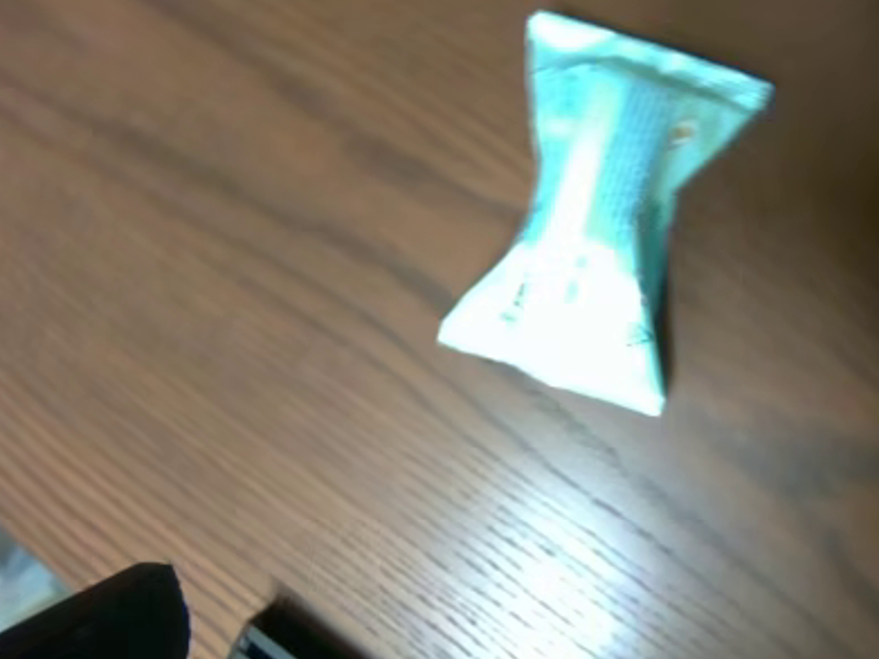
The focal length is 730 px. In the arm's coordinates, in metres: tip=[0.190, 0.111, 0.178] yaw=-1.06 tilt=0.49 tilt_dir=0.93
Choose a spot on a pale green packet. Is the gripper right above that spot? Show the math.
Pale green packet: at (641, 109)
Where the gripper would land: (628, 433)
Gap right in the image ≈ 0.006 m
Gap up in the image ≈ 0.115 m
Image right, in the arm's axes = (cos(yaw), sin(yaw)) = (cos(-1.06), sin(-1.06)) = (0.489, -0.872)
Image up, in the arm's axes = (-sin(yaw), cos(yaw)) = (0.872, 0.489)
Move = gap right × image right + gap up × image up = 0.006 × (0.489, -0.872) + 0.115 × (0.872, 0.489) = (0.103, 0.051) m
Target = tip + move = (0.190, 0.111) + (0.103, 0.051) = (0.293, 0.162) m
Length of the move = √(0.103² + 0.051²) = 0.115 m
Lined up (within 0.02 m)? 0.115 ≥ 0.02, so no
